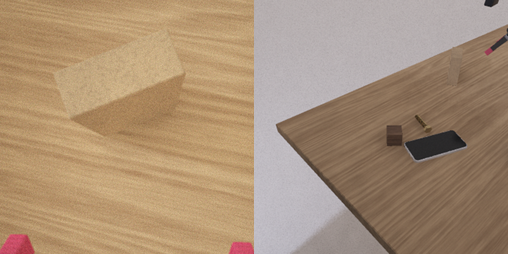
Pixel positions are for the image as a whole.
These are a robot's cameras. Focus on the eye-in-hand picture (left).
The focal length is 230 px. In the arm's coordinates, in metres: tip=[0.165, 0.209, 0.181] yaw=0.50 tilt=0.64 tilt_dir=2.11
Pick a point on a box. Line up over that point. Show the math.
Box: pixel (123, 85)
Where the gripper would land if lowered vertically: (145, 201)
Offset right in the image ≈ -0.011 m
Offset up in the image ≈ 0.088 m
Image right, in the arm's axes = (cos(yaw), sin(yaw)) = (cos(0.50), sin(0.50)) = (0.878, 0.479)
Image up, in the arm's axes = (-sin(yaw), cos(yaw)) = (-0.479, 0.878)
Move = offset right × image right + offset up × image up = -0.011 × (0.878, 0.479) + 0.088 × (-0.479, 0.878) = (-0.052, 0.072) m
New position = tip + move = (0.165, 0.209) + (-0.052, 0.072) = (0.113, 0.281) m
Length of the move = √((-0.052)² + 0.072²) = 0.089 m
Lined up before moving (within 0.02 m)? 0.089 ≥ 0.02, so no
